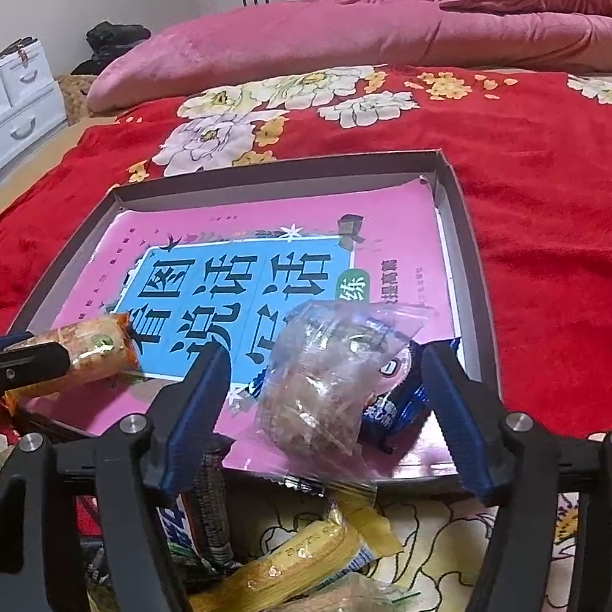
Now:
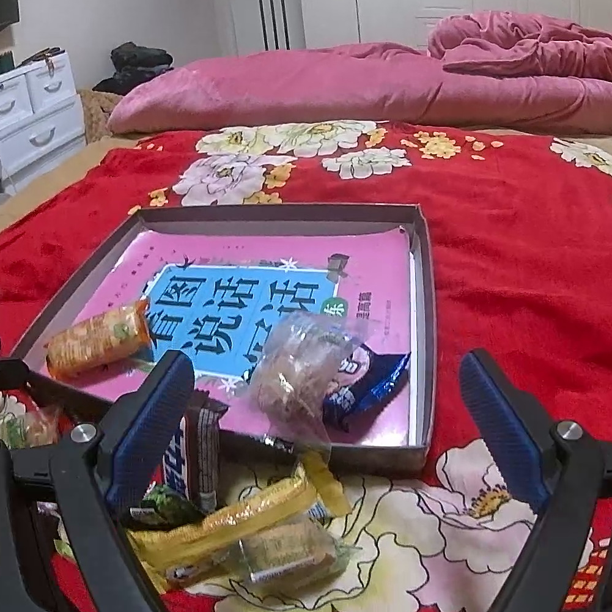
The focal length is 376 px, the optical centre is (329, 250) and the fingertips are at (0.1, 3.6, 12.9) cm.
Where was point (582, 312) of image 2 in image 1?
out of view
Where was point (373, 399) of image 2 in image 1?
[419, 405]
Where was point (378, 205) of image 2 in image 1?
[390, 153]
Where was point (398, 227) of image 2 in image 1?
[417, 178]
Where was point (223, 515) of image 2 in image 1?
[243, 577]
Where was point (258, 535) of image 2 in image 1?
[292, 607]
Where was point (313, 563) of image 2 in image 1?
out of view
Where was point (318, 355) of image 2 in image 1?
[348, 369]
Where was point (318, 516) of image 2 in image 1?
[363, 564]
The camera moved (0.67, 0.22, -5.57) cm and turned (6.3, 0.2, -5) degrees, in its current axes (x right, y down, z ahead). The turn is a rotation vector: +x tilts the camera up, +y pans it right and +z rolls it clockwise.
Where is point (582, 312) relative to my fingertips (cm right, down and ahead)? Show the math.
In image 1: out of view, so can't triangulate
Depth ≈ 22.0 cm
Right of the camera ≈ 18.0 cm
Down from the camera ≈ 4.3 cm
From the fingertips = (right, down, depth) - fingertips = (18.0, 4.3, 22.0) - (0.1, 3.6, 12.9) = (17.9, 0.7, 9.1) cm
Is that point where the fingertips would close? no
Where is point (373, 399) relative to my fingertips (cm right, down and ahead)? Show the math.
In image 1: (419, 405)
Lens distortion: significant, but it mostly cancels in the depth
Corrected for the turn = (419, 405) rotated by (-6.3, -0.2, 5) degrees = (406, 463)
Disparity in y = 463 - 399 = 64 px
Pixels from centre = 463 - 250 = 213 px
Depth = (focal length * move down - pixels from centre * move ahead) / disparity = (376 * 0.22 - 213 * (-5.57)) / 64 = (82.72 - (-1186.41)) / 64 = 1269.13 / 64 = 19.8 cm
Right of the camera ≈ 2.5 cm
Down from the camera ≈ 8.3 cm
From the fingertips = (right, down, depth) - fingertips = (2.5, 8.3, 19.8) - (0.1, 3.6, 12.9) = (2.4, 4.7, 6.9) cm
Is that point where the fingertips would close? no
